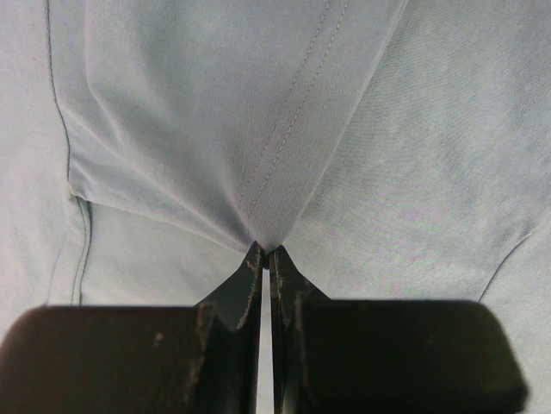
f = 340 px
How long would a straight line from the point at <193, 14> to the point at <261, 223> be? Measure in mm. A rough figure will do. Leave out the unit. 93
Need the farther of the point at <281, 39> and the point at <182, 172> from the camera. point at <182, 172>
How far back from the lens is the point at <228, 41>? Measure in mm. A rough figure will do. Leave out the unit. 142
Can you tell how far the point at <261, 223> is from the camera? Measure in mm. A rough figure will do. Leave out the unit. 153
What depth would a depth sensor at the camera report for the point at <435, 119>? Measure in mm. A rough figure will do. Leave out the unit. 140
